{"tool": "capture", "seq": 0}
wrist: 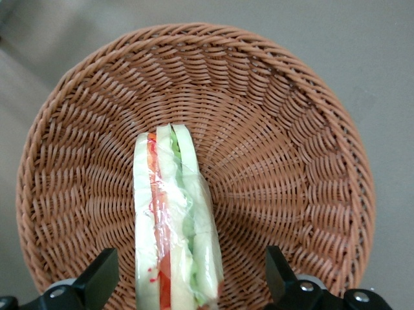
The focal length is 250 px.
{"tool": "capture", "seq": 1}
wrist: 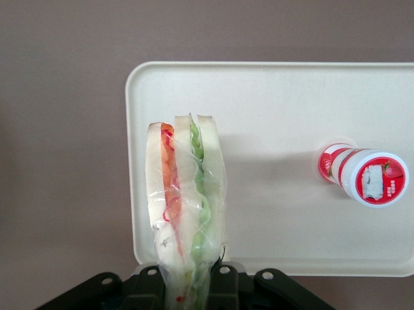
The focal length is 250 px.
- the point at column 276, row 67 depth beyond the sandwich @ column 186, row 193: 16.3 cm
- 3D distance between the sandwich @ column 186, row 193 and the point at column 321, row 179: 23.9 cm
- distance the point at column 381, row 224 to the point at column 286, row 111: 19.3 cm
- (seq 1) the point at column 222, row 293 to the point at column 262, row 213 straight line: 24.0 cm
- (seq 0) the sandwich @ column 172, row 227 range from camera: 15.4 cm
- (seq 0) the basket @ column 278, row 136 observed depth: 23.3 cm
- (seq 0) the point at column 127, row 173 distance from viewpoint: 24.6 cm
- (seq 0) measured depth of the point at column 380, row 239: 23.7 cm
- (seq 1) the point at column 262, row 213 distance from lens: 32.1 cm
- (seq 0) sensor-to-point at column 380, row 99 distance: 23.5 cm
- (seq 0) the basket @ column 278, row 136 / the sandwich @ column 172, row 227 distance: 13.4 cm
